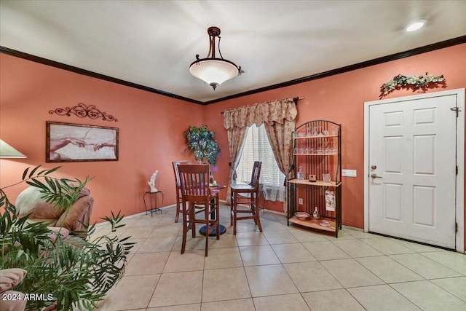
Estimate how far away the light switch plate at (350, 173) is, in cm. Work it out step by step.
Opposite edges: (341, 172), (356, 173)
Physical size ≈ 25.5 cm
Size in pixels = √((356 − 341)² + (173 − 172)²) = 15 px
Focal length ≈ 180 px
Depth = focal length × physical size ÷ size in pixels = 180 × 25.5 ÷ 15 = 306.0 cm
